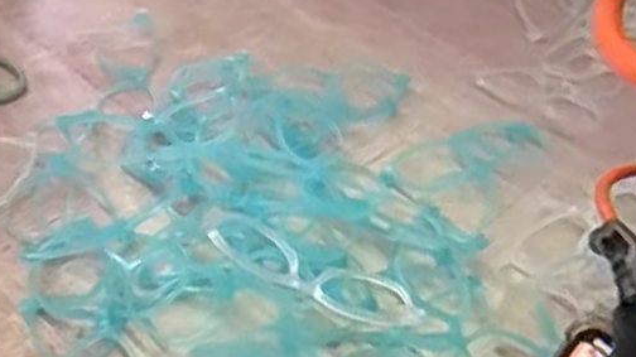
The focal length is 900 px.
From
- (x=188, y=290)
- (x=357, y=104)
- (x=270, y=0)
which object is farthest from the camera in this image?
(x=270, y=0)

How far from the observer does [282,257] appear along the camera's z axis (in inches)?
23.26

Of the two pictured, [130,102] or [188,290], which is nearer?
[188,290]

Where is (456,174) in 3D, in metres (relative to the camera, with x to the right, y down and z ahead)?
(0.103, -0.003, 0.693)

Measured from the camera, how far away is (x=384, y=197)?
67.7 centimetres

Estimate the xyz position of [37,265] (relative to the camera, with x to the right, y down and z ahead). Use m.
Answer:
(-0.189, 0.059, 0.595)

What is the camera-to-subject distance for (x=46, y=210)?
63.8 cm

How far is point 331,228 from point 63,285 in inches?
7.46

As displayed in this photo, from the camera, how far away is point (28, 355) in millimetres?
555

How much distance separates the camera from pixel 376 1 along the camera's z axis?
89.0 cm

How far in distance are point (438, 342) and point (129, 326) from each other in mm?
192

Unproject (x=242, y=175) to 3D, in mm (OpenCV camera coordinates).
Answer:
(-55, -2, 653)

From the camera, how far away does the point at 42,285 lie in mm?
588

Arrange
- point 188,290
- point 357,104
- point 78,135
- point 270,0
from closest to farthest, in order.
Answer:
point 188,290, point 78,135, point 357,104, point 270,0

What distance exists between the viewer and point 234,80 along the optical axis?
719 millimetres

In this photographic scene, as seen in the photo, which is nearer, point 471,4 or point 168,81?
point 168,81

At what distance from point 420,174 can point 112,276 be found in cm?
25.9

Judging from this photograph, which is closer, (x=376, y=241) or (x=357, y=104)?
(x=376, y=241)

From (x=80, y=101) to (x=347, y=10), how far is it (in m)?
0.289

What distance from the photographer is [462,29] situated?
0.858 m

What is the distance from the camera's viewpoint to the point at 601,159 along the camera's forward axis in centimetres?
73.5

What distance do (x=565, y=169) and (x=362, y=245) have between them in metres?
0.184

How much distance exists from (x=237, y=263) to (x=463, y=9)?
43.4 cm
